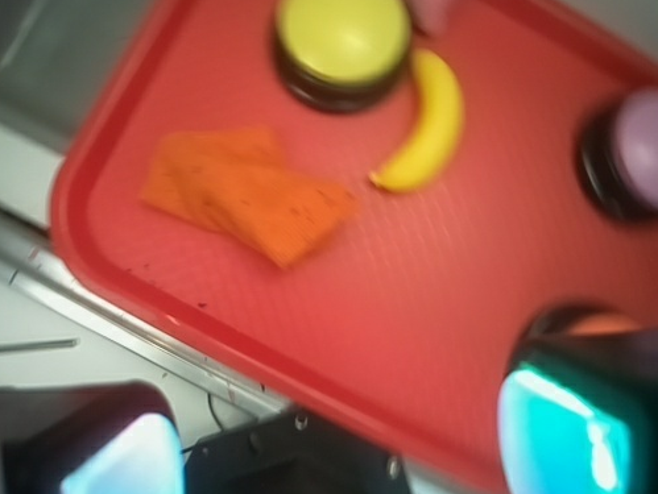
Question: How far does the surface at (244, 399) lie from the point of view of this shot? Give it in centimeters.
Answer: 26.1 cm.

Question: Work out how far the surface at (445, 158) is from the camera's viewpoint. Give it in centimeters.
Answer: 25.2 cm.

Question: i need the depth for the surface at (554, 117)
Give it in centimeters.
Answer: 28.1 cm.

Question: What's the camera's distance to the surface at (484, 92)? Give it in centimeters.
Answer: 27.9 cm.

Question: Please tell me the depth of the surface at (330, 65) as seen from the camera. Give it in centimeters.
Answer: 24.3 cm.

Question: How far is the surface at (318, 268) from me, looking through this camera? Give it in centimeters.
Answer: 26.6 cm.

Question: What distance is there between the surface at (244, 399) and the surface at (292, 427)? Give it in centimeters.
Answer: 3.5 cm.

